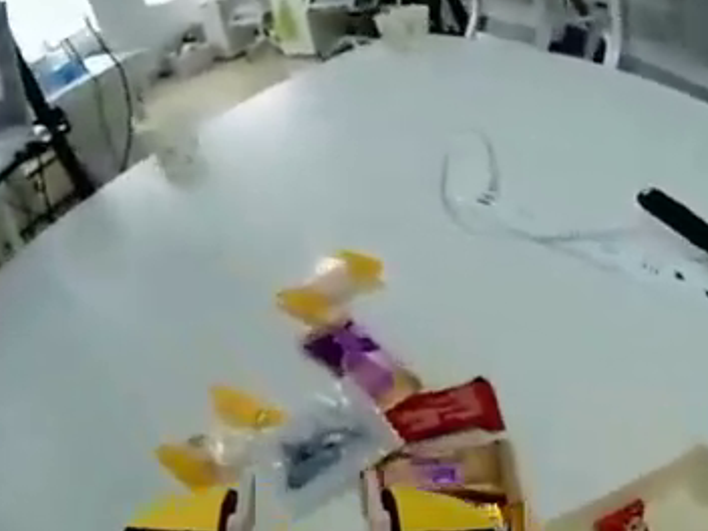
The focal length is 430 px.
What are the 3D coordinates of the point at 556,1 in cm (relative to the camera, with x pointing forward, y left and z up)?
(139.7, -87.3, 111.3)

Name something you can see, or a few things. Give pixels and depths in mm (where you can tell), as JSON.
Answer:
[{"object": "silver-grey packet", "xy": [320, 451], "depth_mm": 225}, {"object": "white counter", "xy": [626, 137], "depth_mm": 473}, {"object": "purple packet", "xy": [355, 352], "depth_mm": 265}, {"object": "red packet", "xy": [447, 409], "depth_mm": 237}, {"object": "shallow cream tray", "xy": [706, 489]}]

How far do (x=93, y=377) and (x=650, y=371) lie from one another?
43.1cm

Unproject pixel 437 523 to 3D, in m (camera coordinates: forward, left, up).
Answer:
(0.083, -0.020, -0.058)

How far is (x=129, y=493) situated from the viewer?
0.732ft

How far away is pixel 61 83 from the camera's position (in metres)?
1.674

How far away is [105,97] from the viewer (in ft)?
5.671

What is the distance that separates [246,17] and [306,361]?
4418 millimetres

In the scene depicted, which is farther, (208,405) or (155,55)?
(155,55)

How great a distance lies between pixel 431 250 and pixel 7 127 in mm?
756

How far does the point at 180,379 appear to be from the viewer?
29.1 cm

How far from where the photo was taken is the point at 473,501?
7.76 inches

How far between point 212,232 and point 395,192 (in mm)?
191

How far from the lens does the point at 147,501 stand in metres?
0.219

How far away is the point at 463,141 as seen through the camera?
1.603ft

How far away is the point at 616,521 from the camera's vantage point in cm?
16.4

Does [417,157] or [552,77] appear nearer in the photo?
[417,157]

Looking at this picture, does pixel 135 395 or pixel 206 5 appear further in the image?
pixel 206 5
